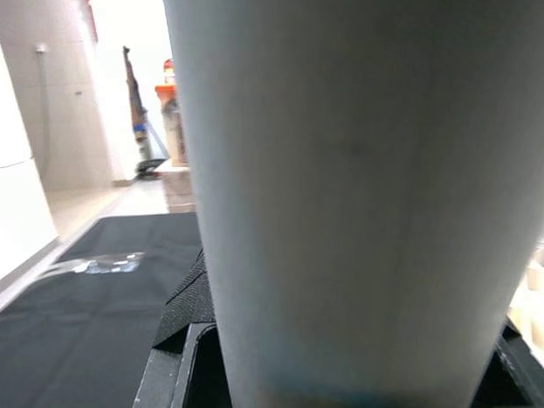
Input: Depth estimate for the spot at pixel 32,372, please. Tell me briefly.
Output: 0.401 m from the camera.
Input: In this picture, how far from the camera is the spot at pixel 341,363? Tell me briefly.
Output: Somewhere near 0.053 m.
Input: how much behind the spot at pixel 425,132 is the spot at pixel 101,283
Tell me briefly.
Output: 0.548 m farther.
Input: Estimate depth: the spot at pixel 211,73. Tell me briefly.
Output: Estimated at 0.042 m.
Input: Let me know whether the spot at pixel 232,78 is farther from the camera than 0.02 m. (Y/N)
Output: Y
